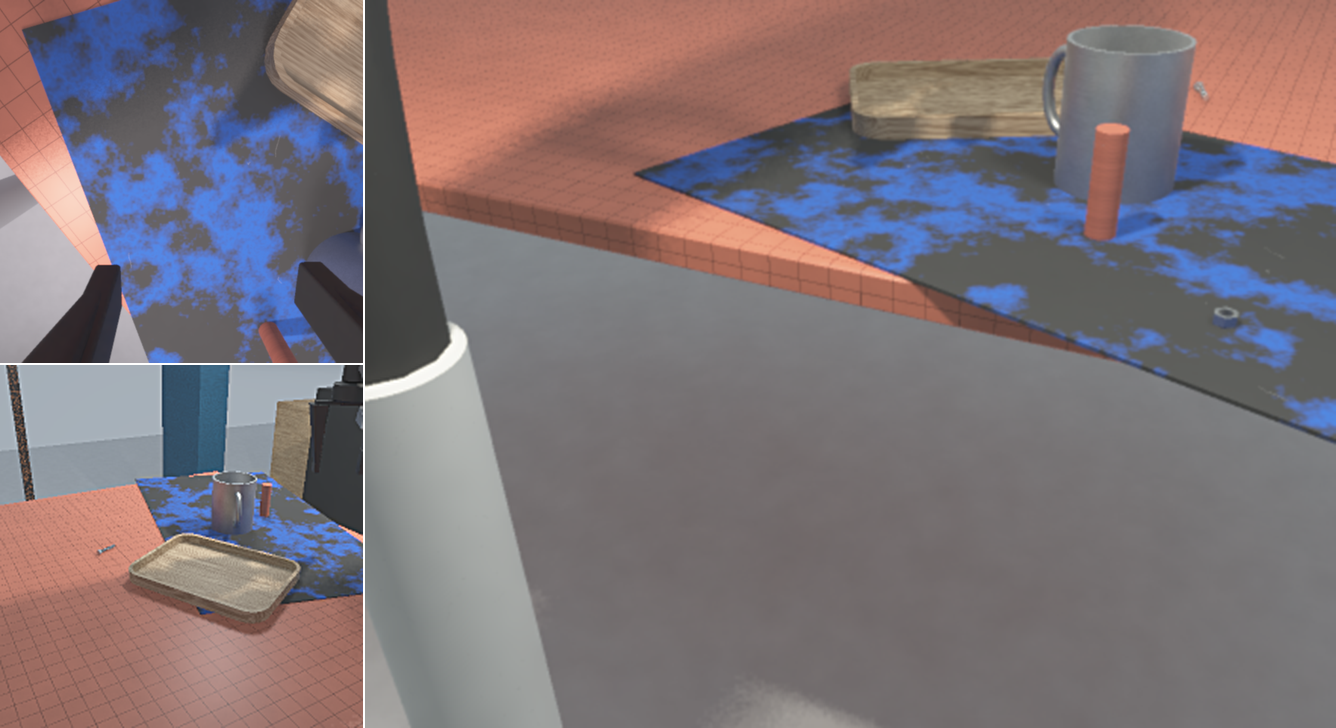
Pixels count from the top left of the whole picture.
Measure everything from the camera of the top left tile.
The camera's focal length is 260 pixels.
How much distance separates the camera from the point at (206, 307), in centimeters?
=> Estimated at 28.4 cm.
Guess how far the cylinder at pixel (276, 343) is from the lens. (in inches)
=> It's about 10.5 in away.
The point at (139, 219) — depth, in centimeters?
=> Looks like 25.6 cm.
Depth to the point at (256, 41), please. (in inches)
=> Approximately 9.0 in.
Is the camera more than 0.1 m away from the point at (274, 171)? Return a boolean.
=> True
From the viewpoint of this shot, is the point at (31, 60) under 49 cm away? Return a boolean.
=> True
